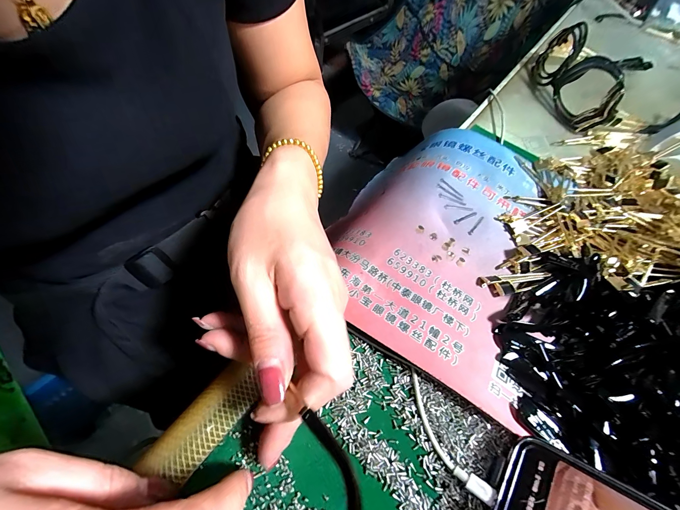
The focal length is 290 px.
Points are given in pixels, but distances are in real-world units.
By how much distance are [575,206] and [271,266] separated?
11.43 inches

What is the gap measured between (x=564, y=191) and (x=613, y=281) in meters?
0.10

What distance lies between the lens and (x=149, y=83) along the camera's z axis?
0.18 metres

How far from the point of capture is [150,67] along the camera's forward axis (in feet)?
0.56

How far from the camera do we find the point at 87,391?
345 mm

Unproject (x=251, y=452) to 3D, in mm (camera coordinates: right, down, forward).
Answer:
(-52, 115, 170)

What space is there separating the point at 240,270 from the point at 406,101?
1.06 metres

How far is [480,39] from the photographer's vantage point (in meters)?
1.02

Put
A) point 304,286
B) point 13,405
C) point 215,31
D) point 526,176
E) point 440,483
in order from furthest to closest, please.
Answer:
point 13,405 > point 526,176 > point 215,31 > point 440,483 > point 304,286

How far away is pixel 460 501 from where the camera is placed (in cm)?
16.3

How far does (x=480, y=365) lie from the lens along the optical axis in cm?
19.8

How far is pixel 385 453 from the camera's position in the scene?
174 mm

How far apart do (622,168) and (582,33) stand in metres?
0.19

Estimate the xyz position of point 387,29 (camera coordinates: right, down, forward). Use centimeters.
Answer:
(16.9, -80.7, 104.4)

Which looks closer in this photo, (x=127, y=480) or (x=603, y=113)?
(x=127, y=480)

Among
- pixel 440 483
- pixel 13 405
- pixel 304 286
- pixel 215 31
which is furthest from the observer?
pixel 13 405

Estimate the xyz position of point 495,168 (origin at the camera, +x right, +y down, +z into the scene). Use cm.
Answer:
(15.3, -8.5, 28.7)

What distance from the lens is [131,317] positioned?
28.0 cm

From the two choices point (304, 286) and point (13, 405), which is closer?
point (304, 286)

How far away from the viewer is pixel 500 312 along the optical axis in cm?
22.1

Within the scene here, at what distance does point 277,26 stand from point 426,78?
40.02 inches

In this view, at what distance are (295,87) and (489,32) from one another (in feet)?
3.57

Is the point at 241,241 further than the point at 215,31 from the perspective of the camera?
No
